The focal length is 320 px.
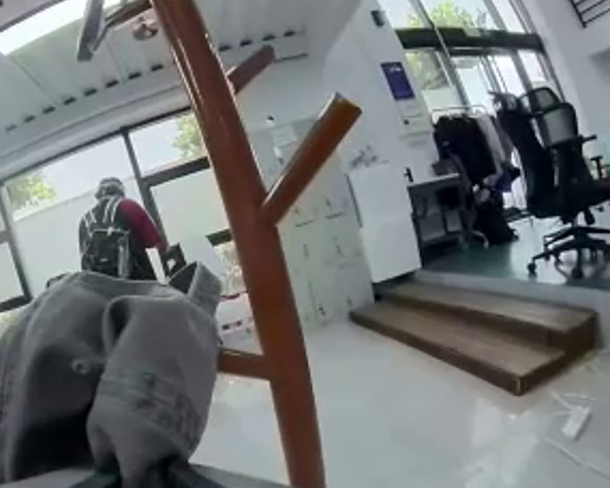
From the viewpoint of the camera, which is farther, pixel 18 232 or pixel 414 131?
pixel 414 131

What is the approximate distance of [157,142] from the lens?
333.0 cm

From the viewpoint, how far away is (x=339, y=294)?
3073mm

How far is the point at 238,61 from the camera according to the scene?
127.52 inches

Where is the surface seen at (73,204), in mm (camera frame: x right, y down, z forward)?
(-2444, -548, 2950)

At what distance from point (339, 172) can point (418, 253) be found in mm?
1053

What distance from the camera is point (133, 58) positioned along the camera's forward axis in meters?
2.628

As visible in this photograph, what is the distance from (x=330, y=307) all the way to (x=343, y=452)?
1.797 m

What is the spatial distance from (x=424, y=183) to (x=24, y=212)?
14.182ft

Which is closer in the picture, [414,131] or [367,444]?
[367,444]

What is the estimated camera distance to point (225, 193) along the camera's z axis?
228mm

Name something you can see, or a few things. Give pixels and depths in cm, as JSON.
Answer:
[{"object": "coat rack", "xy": [206, 127], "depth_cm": 22.6}]

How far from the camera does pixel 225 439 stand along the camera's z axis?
1444 millimetres

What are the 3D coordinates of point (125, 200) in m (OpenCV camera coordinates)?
(-1.063, -0.311, 1.789)

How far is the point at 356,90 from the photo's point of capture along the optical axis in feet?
12.137

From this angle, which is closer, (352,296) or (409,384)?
(409,384)

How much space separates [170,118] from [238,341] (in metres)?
2.540

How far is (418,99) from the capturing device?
3.961 metres
